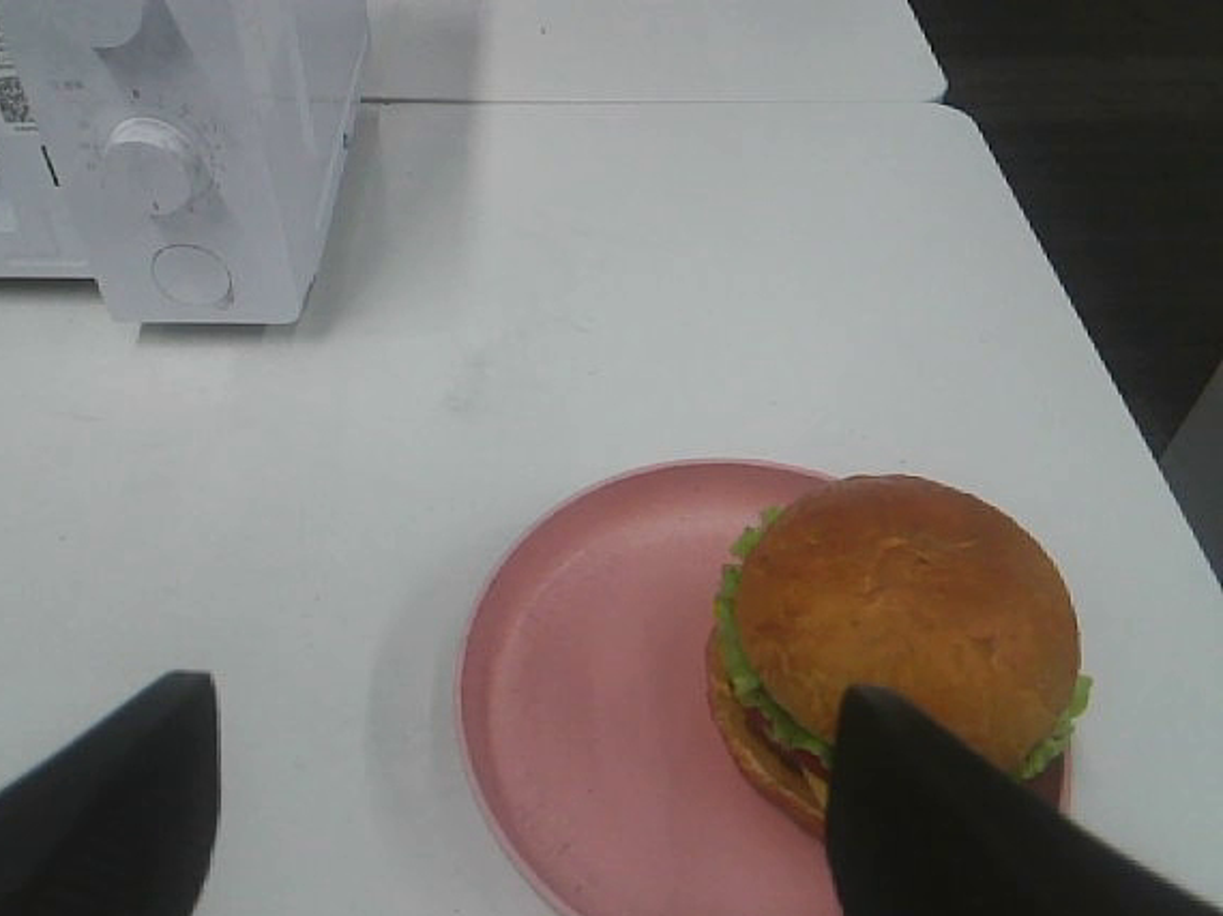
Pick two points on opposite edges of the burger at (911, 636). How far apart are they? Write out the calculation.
True size ≈ 11.8 cm
Edges: (711, 689), (1070, 594)
Size in the image = √((1070 - 711)² + (689 - 594)²) = 371 px
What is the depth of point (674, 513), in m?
0.442
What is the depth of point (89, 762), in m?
0.092
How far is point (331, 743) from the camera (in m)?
0.390
